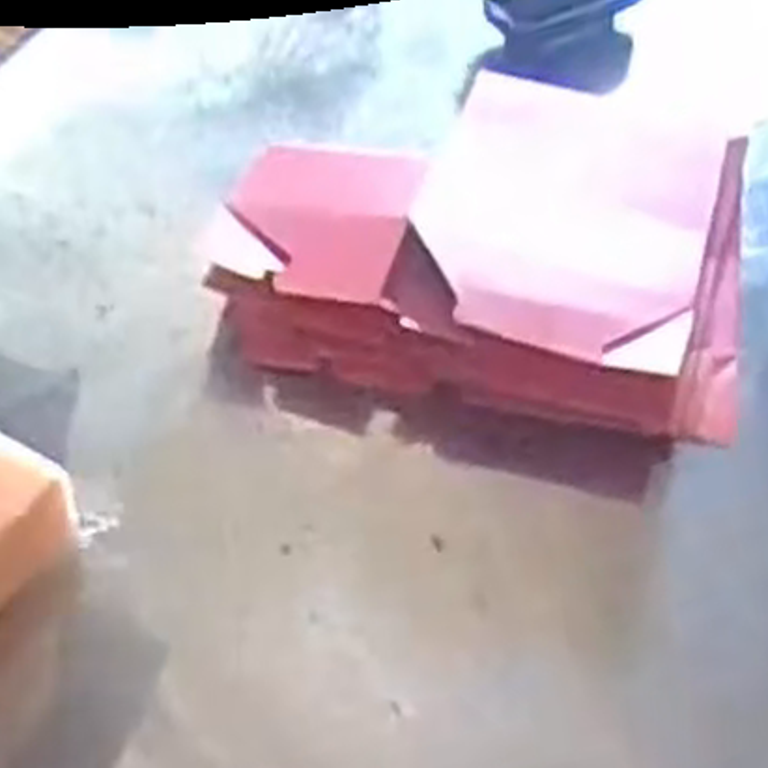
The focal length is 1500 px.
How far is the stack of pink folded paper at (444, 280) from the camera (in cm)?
80.7
